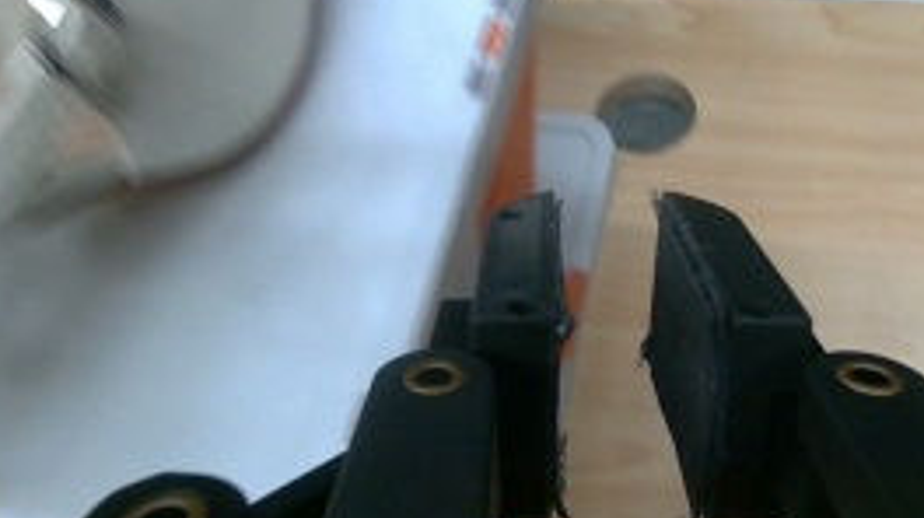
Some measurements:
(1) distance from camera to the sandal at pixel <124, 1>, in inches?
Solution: Depth: 5.6 inches.
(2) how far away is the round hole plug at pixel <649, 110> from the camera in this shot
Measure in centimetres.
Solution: Roughly 37.5 centimetres.
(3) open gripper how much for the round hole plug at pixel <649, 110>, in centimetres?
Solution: It measures about 4.3 centimetres.
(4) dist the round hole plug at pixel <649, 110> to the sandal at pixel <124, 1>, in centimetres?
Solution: It comes to 27.0 centimetres.
